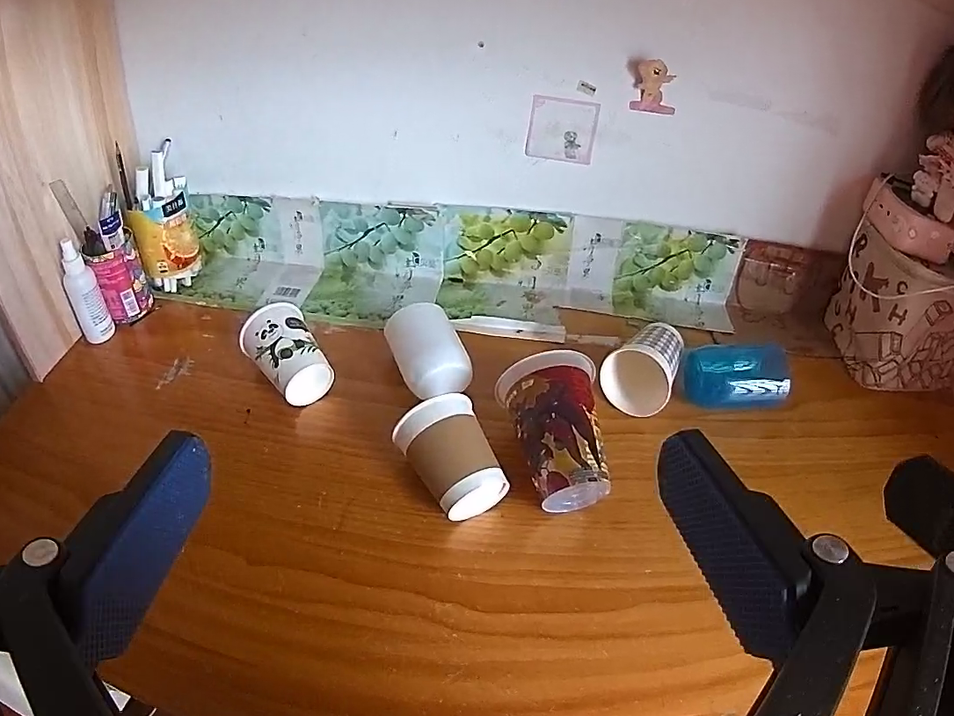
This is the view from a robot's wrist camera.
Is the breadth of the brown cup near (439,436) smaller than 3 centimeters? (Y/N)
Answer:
N
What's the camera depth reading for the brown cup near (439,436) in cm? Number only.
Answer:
39.7
